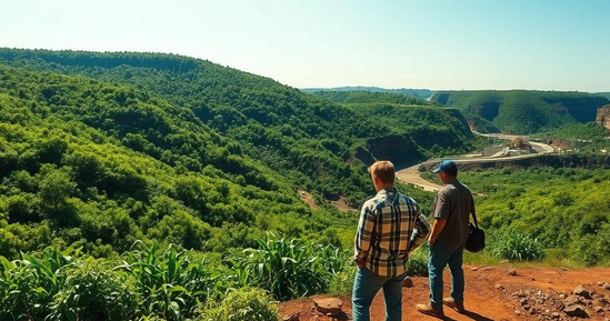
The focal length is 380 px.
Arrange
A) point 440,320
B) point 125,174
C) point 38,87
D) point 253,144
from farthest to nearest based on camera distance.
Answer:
1. point 253,144
2. point 38,87
3. point 125,174
4. point 440,320

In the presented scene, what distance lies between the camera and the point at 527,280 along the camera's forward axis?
6.49 metres

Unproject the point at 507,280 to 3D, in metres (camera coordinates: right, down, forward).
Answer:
(3.33, 1.98, 6.44)

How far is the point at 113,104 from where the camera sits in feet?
164

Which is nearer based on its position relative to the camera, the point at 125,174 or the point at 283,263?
the point at 283,263

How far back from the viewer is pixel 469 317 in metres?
5.12

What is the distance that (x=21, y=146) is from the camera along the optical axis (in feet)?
84.5

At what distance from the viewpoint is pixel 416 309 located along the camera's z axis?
525 centimetres

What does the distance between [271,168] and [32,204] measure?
4874cm

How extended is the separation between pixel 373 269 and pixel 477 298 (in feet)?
9.95

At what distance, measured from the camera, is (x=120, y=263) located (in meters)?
5.42

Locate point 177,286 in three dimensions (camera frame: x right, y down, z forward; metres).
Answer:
(-1.62, 1.59, 4.67)

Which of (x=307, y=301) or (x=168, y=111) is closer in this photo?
(x=307, y=301)

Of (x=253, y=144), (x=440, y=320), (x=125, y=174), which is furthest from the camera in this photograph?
(x=253, y=144)

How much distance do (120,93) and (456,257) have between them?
5711 centimetres

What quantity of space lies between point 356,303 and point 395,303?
0.40 m

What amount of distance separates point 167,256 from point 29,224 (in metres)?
20.4

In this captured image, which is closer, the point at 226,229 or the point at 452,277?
the point at 452,277

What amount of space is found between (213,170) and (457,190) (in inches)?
1715

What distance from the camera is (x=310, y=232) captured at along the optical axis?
30925 millimetres

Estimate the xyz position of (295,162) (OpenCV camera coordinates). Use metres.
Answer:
(-2.06, 0.43, 72.51)

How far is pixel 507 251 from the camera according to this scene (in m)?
9.33

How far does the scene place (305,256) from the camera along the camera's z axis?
6011 millimetres
